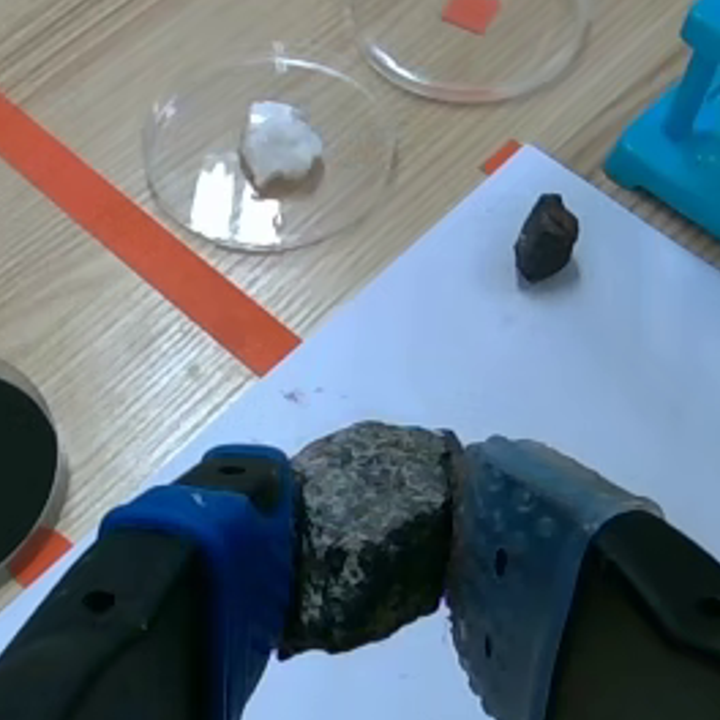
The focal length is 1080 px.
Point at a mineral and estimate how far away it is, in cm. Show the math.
Pixel: (369, 525)
Opposite edges: (365, 644), (378, 420)
Span in pixels = √((378 - 365)² + (644 - 420)²) = 224 px
Actual span ≈ 3.0 cm
Distance = focal length · actual span / span in pixels = 1080 · 3.0 / 224 = 14.5 cm
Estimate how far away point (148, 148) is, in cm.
39.1
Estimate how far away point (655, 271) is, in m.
0.36
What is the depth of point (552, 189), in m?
0.37
